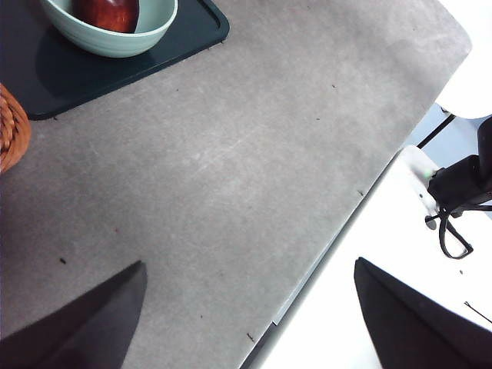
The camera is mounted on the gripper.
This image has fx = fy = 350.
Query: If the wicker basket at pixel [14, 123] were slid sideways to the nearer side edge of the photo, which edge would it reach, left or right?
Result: left
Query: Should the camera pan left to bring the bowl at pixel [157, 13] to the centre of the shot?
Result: yes
